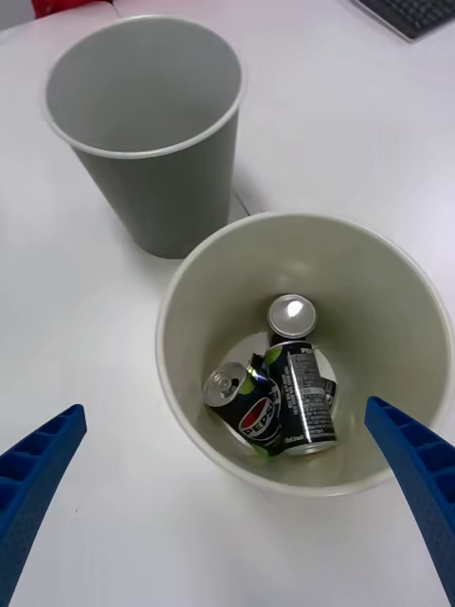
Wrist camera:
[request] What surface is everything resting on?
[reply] A white tabletop.
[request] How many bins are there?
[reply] There are two bins.
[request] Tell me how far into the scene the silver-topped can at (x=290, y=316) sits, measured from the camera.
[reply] 39.0 centimetres.
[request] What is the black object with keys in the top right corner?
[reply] It is a keyboard, only partly in view.
